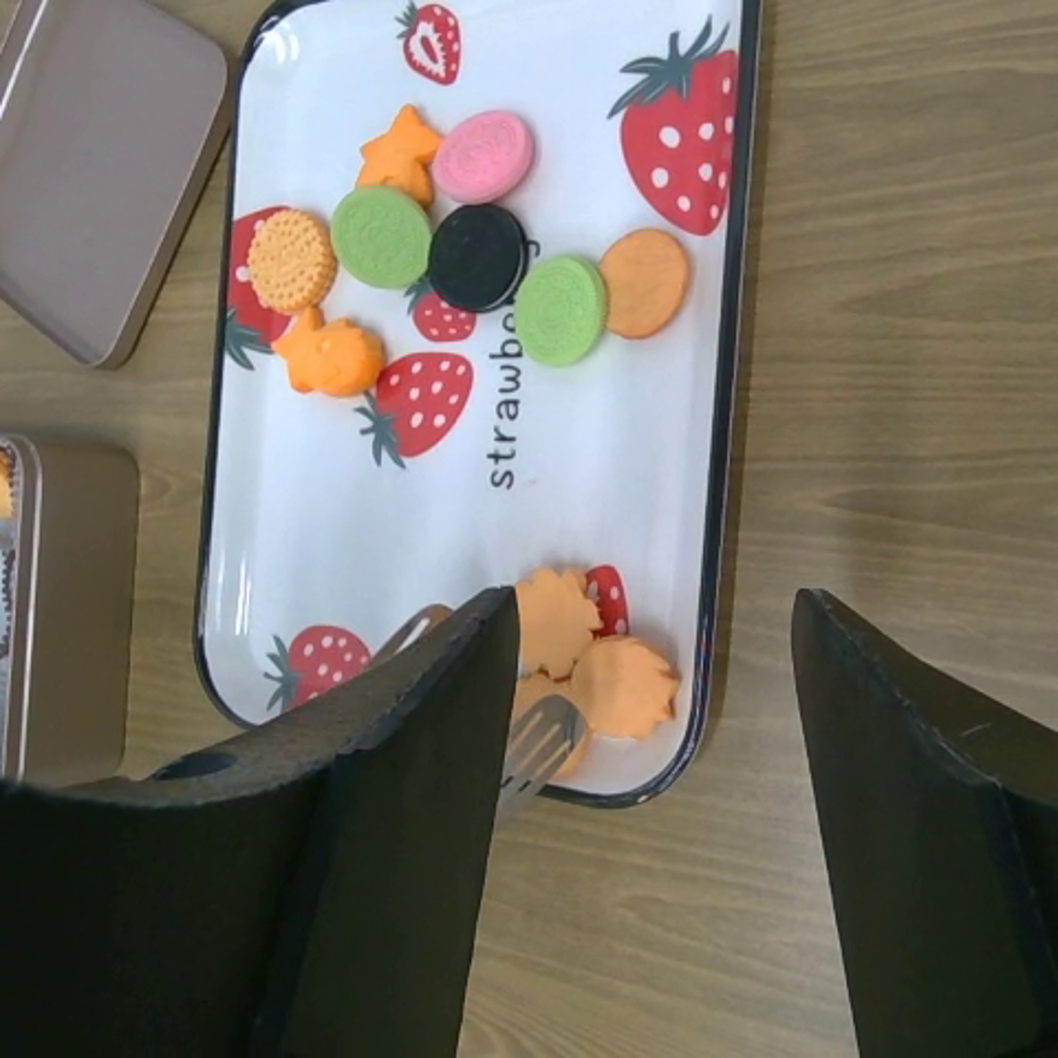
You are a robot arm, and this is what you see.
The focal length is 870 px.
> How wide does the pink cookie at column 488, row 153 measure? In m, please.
I'd say 0.043 m.
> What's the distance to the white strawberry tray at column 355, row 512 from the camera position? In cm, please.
I'd say 39.7 cm.
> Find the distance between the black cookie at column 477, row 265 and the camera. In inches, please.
Roughly 14.3 in.
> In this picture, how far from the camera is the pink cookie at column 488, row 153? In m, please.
Looks like 0.360 m.
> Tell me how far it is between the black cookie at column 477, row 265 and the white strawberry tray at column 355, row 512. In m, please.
roughly 0.125 m
